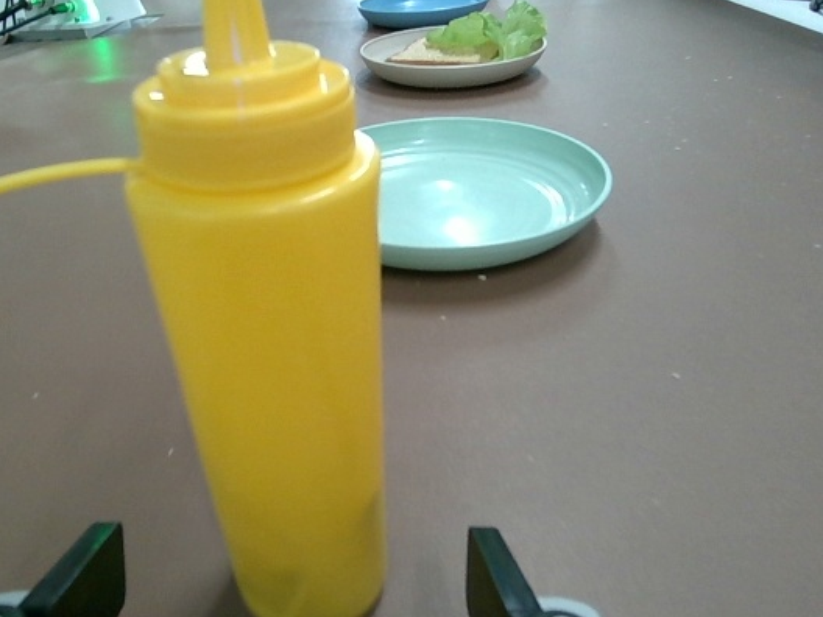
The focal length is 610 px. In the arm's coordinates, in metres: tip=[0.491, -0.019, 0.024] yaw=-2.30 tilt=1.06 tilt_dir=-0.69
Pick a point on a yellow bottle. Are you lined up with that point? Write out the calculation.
Yellow bottle: pixel (251, 189)
Where the gripper would land, going straight down: (300, 539)
Error right in the image ≈ 0.006 m, after correcting for the viewing angle (in raw pixels, the point is left of the landing spot)
Error up in the image ≈ -0.007 m, after correcting for the viewing angle (in raw pixels, the point is above the landing spot)
Image right, in the arm's axes = (cos(yaw), sin(yaw)) = (cos(-2.30), sin(-2.30)) = (-0.666, -0.746)
Image up, in the arm's axes = (-sin(yaw), cos(yaw)) = (0.746, -0.666)
Move = error right × image right + error up × image up = 0.006 × (-0.666, -0.746) + (-0.007) × (0.746, -0.666) = (-0.009, 0.000) m
Target = tip + move = (0.491, -0.019) + (-0.009, 0.000) = (0.482, -0.019) m
Length of the move = √((-0.009)² + 0.000²) = 0.009 m
Lined up (within 0.02 m)? 0.009 < 0.02, so yes
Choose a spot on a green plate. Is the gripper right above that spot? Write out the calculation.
Green plate: pixel (480, 193)
Where the gripper would land, going straight down: (300, 539)
Error right in the image ≈ 0.105 m
Error up in the image ≈ 0.264 m
Image right, in the arm's axes = (cos(yaw), sin(yaw)) = (cos(-2.30), sin(-2.30)) = (-0.666, -0.746)
Image up, in the arm's axes = (-sin(yaw), cos(yaw)) = (0.746, -0.666)
Move = error right × image right + error up × image up = 0.105 × (-0.666, -0.746) + 0.264 × (0.746, -0.666) = (0.127, -0.254) m
Target = tip + move = (0.491, -0.019) + (0.127, -0.254) = (0.618, -0.273) m
Length of the move = √(0.127² + (-0.254)²) = 0.284 m
Lined up (within 0.02 m)? 0.284 ≥ 0.02, so no
